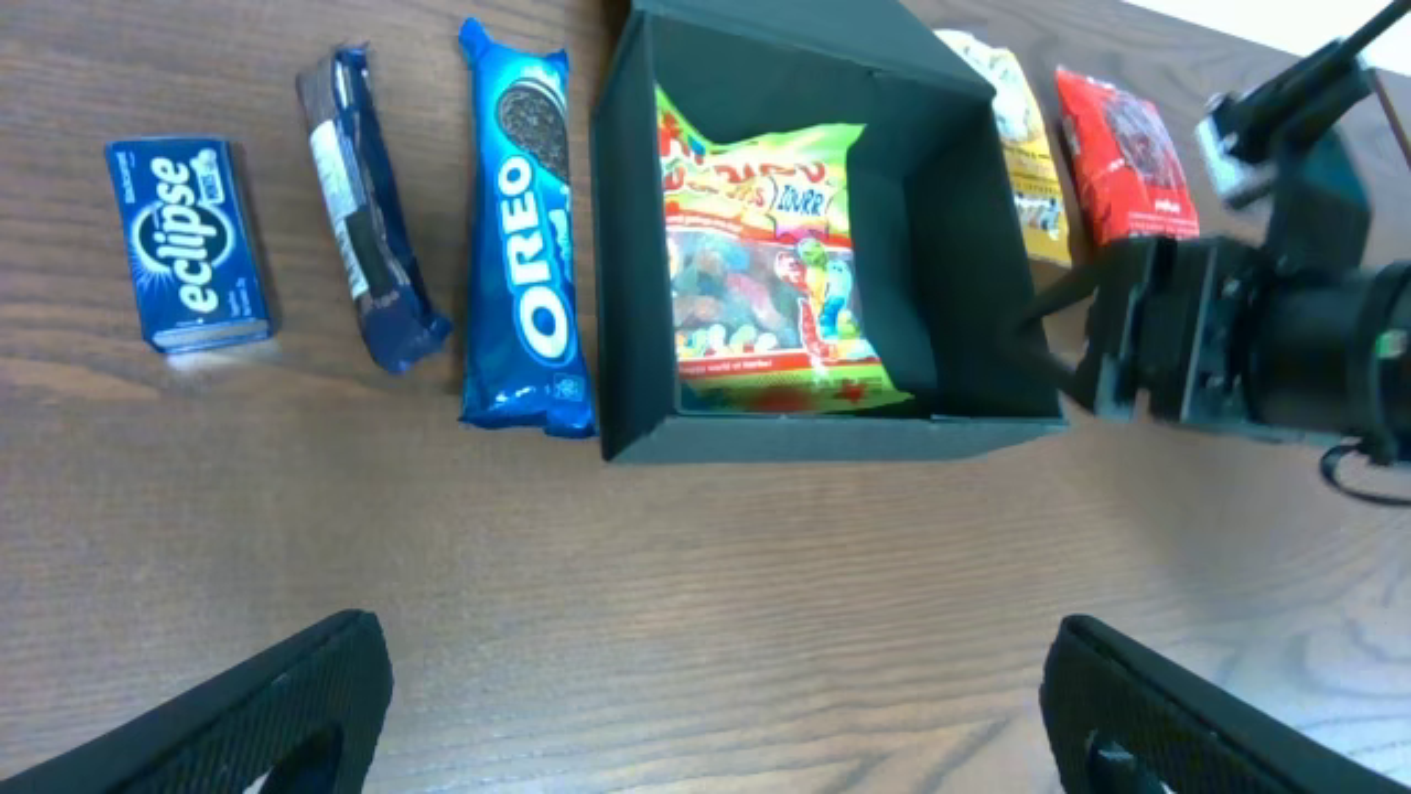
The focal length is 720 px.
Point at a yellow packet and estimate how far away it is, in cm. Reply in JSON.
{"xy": [1037, 184], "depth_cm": 46.1}
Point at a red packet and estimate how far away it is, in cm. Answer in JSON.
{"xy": [1129, 175], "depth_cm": 49.6}
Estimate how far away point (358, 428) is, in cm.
28.4
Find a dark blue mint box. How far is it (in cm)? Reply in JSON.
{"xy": [203, 309], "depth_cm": 25.4}
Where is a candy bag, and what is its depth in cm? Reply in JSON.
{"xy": [777, 356], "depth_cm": 34.2}
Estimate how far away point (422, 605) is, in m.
0.275
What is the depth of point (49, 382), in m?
0.249
